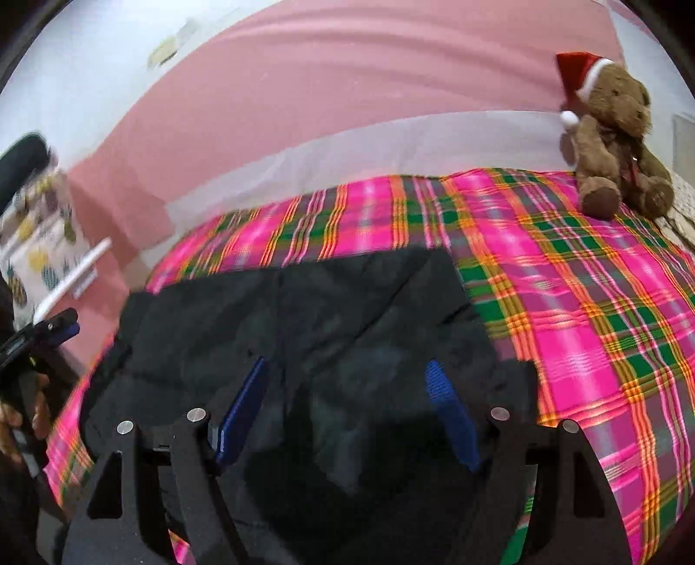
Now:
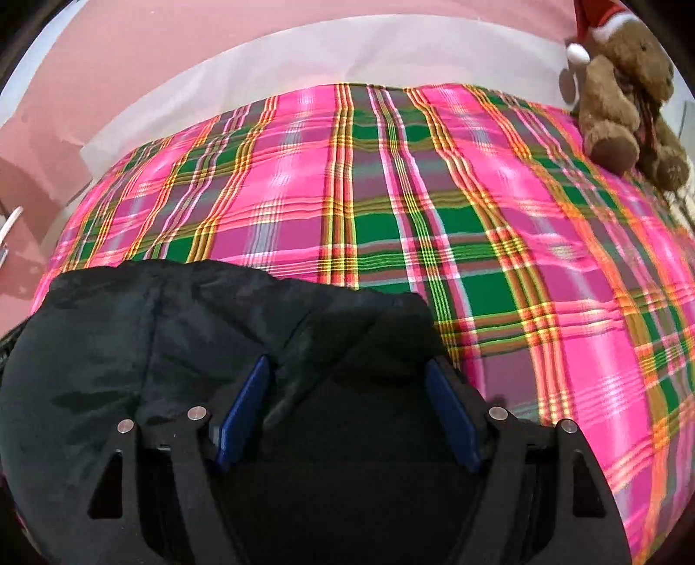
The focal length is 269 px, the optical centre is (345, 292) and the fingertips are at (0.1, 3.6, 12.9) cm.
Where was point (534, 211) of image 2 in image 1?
[525, 263]
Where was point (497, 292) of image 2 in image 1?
[492, 310]
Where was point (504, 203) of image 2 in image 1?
[504, 261]
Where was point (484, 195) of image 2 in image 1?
[490, 257]
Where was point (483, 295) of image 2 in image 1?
[484, 313]
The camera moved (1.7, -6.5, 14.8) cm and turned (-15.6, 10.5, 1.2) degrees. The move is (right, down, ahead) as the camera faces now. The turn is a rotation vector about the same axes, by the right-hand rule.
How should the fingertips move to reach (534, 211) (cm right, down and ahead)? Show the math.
Match in image 1: (525, 263)
Lens distortion: significant, but it mostly cancels in the depth
With the camera's turn undone = (525, 263) rotated by (15.6, -10.5, -1.2) degrees = (468, 188)
Parallax in x = 468 - 534 = -66 px
Pixels from centre = 468 - 345 = 123 px
Depth = (focal length * move right - pixels from centre * move ahead) / parallax = (269 * 1.7 - 123 * 14.8) / (-66) = (457.3 - 1820.4) / (-66) = -1363.1 / (-66) = 20.7 cm
Right of the camera: about 18.7 cm
Down from the camera: about -8.0 cm
From the fingertips = (right, down, depth) - fingertips = (18.7, -8.0, 20.7) - (0.1, 3.6, 12.9) = (18.6, -11.6, 7.8) cm
If I closed now, would that point be between the fingertips? no
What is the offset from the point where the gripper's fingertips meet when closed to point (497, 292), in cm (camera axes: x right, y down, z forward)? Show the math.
Match in image 1: (492, 310)
Lens distortion: too large to triangulate
Estimated depth: about 17.0 cm
Right of the camera: about 10.9 cm
Down from the camera: about 0.0 cm
From the fingertips = (right, down, depth) - fingertips = (10.9, 0.0, 17.0) - (0.1, 3.6, 12.9) = (10.8, -3.6, 4.1) cm
If I closed now, would that point be between the fingertips? no
